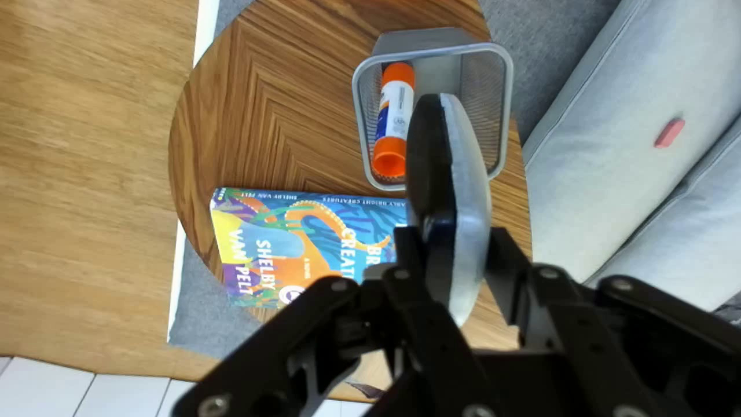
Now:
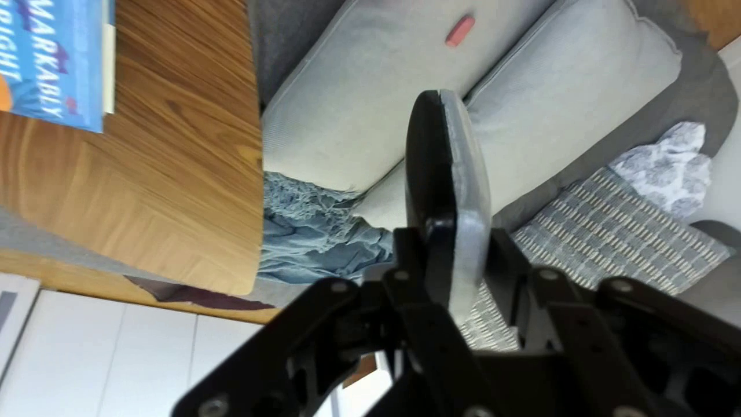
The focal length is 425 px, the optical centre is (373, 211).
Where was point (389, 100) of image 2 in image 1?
[600, 207]
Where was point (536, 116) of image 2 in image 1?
out of view
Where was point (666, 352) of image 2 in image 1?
on the gripper
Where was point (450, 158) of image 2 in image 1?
moved
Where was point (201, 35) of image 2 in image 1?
hidden
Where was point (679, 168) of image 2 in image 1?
out of view
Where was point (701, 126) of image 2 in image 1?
out of view
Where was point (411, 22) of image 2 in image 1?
[615, 138]
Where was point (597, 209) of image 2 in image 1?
out of view
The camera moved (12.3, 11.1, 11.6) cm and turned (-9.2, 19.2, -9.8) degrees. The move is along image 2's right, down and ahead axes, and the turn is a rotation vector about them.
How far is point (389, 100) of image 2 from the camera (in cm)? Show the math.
Match in image 1: (600, 207)
Lens distortion: small
Without the rotation = (600, 207) rotated by (9.2, -19.2, 9.8) degrees = (444, 166)
Shift in y = 166 - 100 = 66 px
Pixels from centre = 166 - 211 = -45 px
Depth = (focal length * move down - pixels from centre * move ahead) / shift = (425 * 11.1 - (-45) * 11.6) / 66 = (4717.5 - (-522)) / 66 = 5239.5 / 66 = 79.4 cm
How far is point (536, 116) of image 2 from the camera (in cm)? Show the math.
Match in image 1: out of view, so can't triangulate
Depth ~ 77.5 cm
